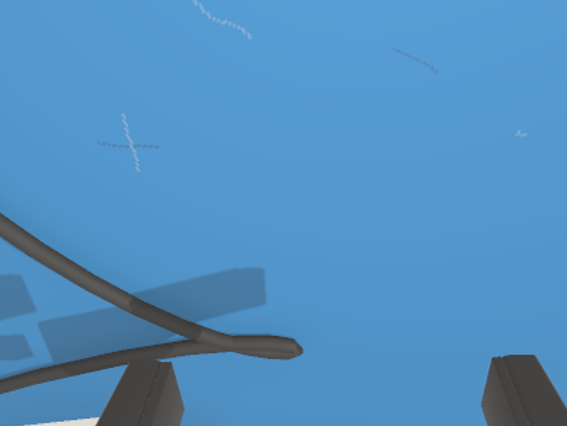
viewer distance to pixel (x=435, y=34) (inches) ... 4.5
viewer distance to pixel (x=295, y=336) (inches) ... 6.9
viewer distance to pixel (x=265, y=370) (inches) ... 7.3
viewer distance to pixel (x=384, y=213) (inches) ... 5.6
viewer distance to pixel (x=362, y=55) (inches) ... 4.6
